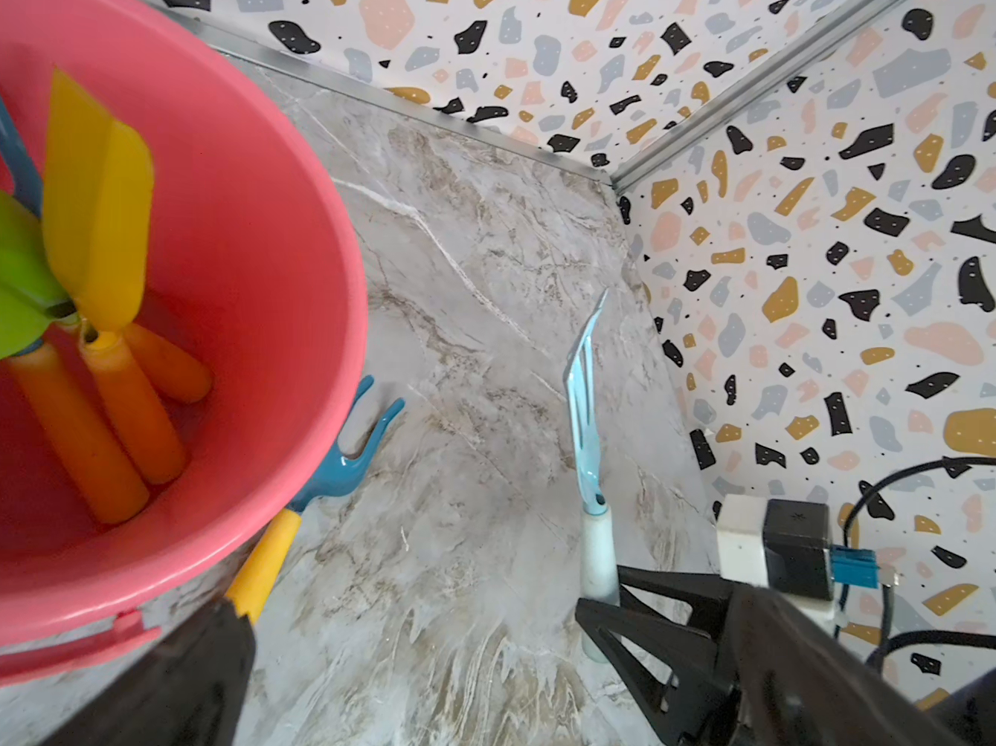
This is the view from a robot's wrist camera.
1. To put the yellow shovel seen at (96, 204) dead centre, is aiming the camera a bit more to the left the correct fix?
yes
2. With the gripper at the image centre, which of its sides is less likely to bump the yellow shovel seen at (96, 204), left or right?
right
